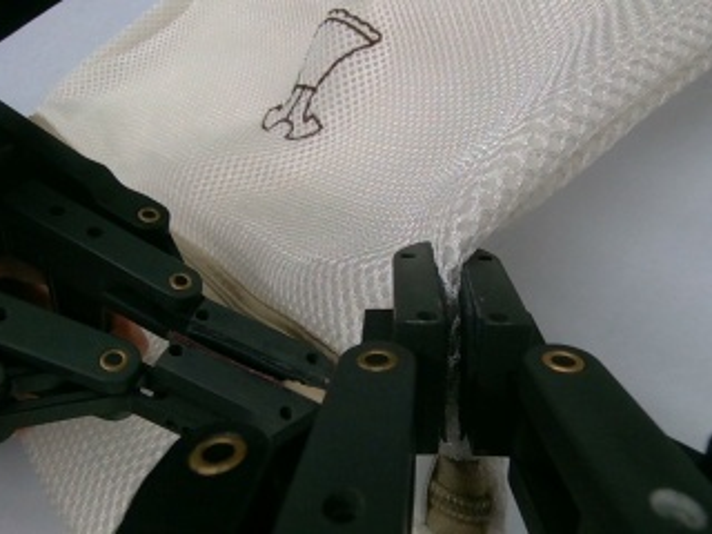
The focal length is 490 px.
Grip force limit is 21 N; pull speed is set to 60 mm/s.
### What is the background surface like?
It is a plain, pale surface.

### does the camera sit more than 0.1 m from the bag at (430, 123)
yes

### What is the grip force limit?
21 N

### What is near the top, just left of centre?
It is a dark brown outline drawing with a flared top and a narrow middle.

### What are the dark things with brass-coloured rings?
Robot gripper parts

